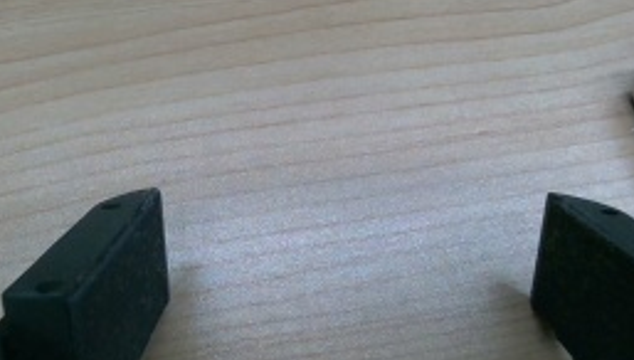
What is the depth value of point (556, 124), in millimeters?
approximately 127 millimeters

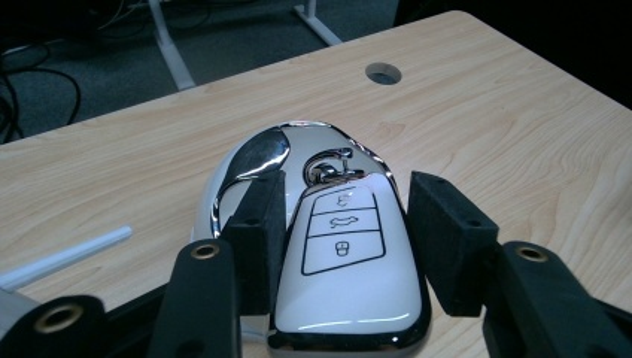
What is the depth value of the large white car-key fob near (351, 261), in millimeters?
approximately 89 millimeters

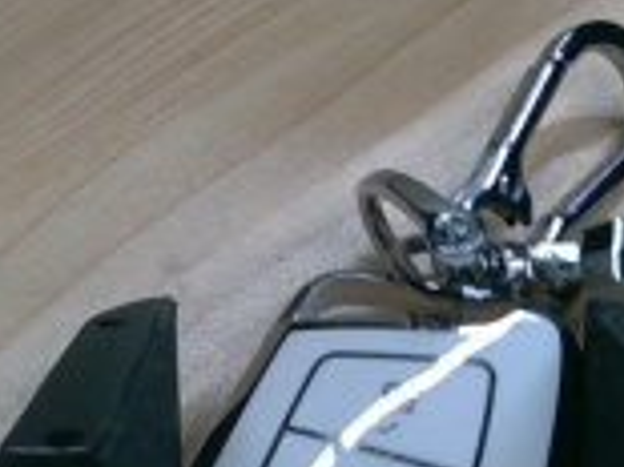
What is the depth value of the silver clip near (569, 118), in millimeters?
approximately 133 millimeters

